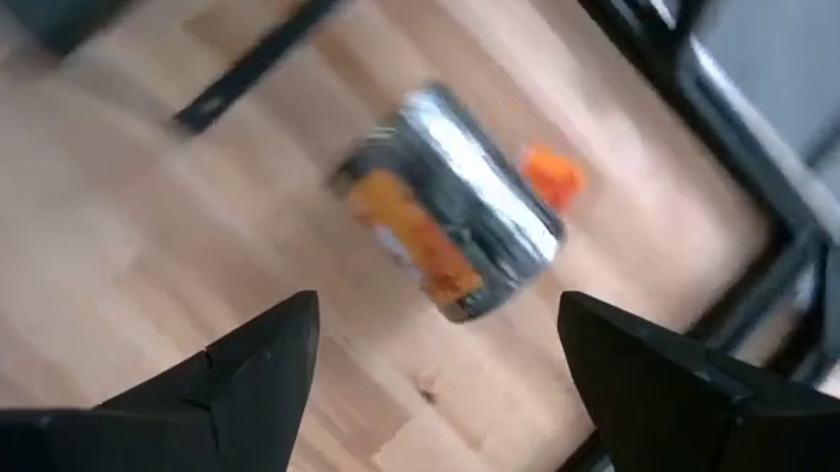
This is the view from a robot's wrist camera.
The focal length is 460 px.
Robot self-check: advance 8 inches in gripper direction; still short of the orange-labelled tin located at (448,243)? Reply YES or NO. NO.
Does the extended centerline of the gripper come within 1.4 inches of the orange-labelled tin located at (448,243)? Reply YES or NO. YES.
